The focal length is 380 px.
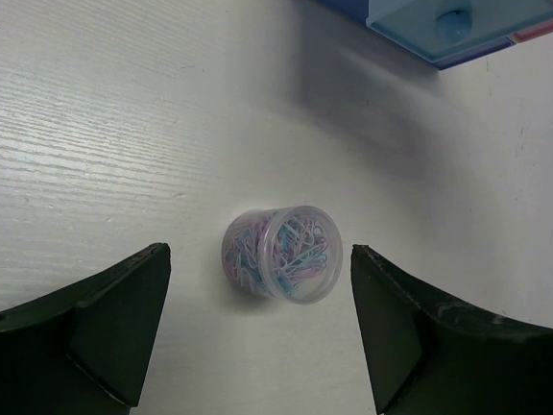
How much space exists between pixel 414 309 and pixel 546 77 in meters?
0.751

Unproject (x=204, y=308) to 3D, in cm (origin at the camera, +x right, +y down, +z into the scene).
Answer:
(-4.6, 6.5, 24.0)

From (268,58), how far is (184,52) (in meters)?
0.068

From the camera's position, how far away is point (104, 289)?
94mm

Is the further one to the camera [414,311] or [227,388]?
[227,388]

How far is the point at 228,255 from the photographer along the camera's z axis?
0.243 m

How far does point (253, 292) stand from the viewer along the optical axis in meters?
0.239

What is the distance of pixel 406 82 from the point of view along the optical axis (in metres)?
0.389

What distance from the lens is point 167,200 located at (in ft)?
0.753

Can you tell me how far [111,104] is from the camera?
21.3cm

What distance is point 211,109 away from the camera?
252 millimetres

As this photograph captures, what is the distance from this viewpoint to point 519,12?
0.217 metres

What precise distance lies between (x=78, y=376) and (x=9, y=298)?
13.1 cm

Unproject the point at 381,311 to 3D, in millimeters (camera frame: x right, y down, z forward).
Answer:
(30, 29, 106)

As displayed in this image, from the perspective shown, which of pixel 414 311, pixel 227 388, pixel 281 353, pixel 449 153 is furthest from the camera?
pixel 449 153

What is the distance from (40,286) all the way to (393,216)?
291 mm

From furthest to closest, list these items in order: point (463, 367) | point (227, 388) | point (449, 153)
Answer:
point (449, 153) > point (227, 388) > point (463, 367)

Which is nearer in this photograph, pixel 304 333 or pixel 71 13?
pixel 71 13

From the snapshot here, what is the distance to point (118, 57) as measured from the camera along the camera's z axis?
0.217 metres

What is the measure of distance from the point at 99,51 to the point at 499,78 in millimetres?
528

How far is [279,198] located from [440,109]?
10.02 inches

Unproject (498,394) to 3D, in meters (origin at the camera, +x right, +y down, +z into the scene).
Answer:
(0.033, 0.028, 0.056)

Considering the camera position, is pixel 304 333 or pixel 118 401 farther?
pixel 304 333
